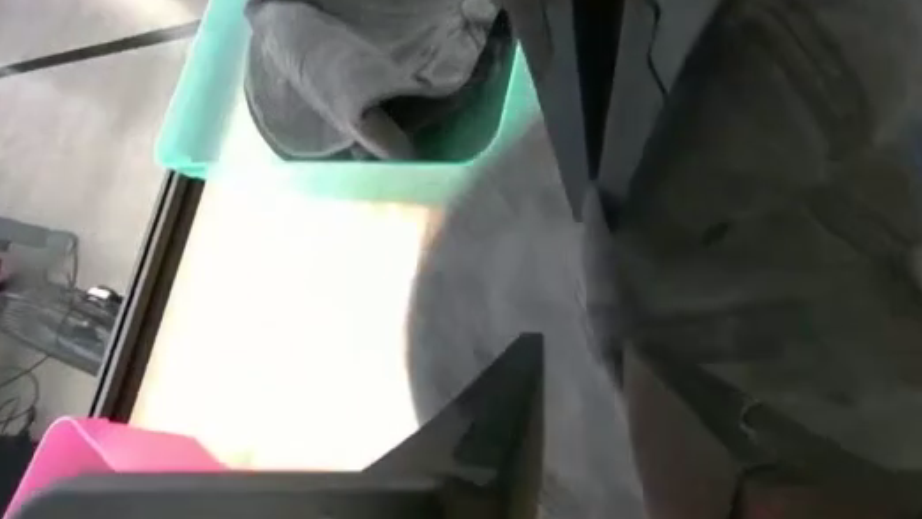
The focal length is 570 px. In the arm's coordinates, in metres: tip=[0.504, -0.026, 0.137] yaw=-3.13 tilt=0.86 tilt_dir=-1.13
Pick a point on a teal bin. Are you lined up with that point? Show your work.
Teal bin: pixel (198, 150)
Where the gripper would land if lowered straight down: (717, 440)
Gap right in the picture ≈ -0.298 m
Gap up in the picture ≈ 0.191 m
Picture right, in the arm's axes = (cos(yaw), sin(yaw)) = (cos(-3.13), sin(-3.13)) = (-1.000, -0.012)
Picture up, in the arm's axes = (-sin(yaw), cos(yaw)) = (0.012, -1.000)
Move = gap right * picture right + gap up * picture up = -0.298 * (-1.000, -0.012) + 0.191 * (0.012, -1.000) = (0.300, -0.187) m
Goal = tip + move = (0.504, -0.026) + (0.300, -0.187) = (0.804, -0.213) m
Length of the move = sqrt(0.300^2 + (-0.187)^2) = 0.354 m
Lined up (within 0.02 m)? 0.354 >= 0.02, so no
